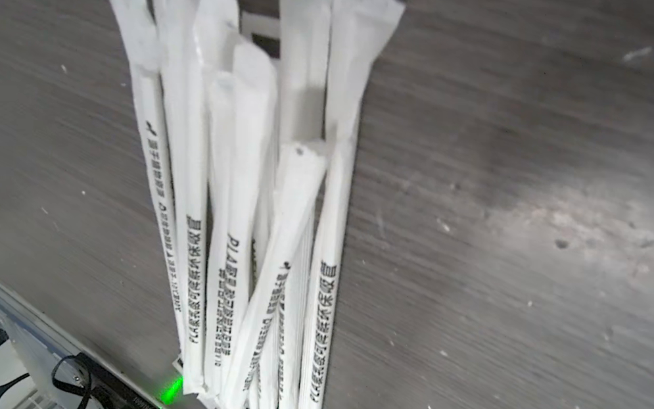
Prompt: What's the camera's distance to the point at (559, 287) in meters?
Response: 0.109 meters

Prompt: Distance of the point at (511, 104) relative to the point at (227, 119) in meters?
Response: 0.077 meters

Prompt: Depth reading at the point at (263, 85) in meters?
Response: 0.114 meters

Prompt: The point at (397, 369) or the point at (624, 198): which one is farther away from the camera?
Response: the point at (397, 369)

